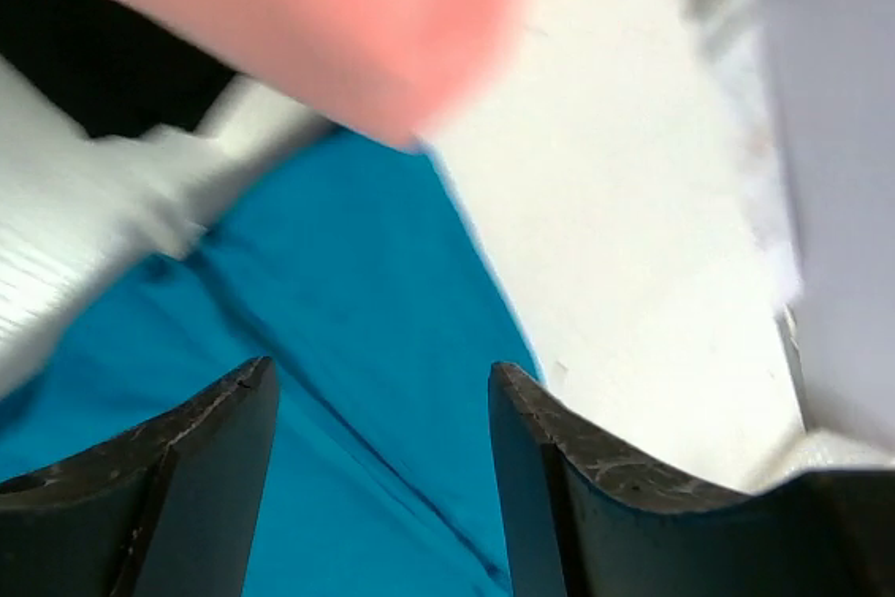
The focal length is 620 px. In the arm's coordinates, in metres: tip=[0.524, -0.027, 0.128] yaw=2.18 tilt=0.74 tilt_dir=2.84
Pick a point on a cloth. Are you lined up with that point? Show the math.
Cloth: pixel (100, 60)
Spot straight below the gripper: (227, 252)
Offset right in the picture ≈ -0.034 m
Offset up in the picture ≈ 0.067 m
Picture right, in the arm's axes = (cos(yaw), sin(yaw)) = (cos(2.18), sin(2.18)) = (-0.572, 0.820)
Picture up, in the arm's axes = (-sin(yaw), cos(yaw)) = (-0.820, -0.572)
Move = offset right × picture right + offset up × picture up = -0.034 × (-0.572, 0.820) + 0.067 × (-0.820, -0.572) = (-0.035, -0.066) m
New position = tip + move = (0.524, -0.027) + (-0.035, -0.066) = (0.489, -0.093) m
Length of the move = √((-0.035)² + (-0.066)²) = 0.075 m
Lined up (within 0.02 m)? 0.075 ≥ 0.02, so no
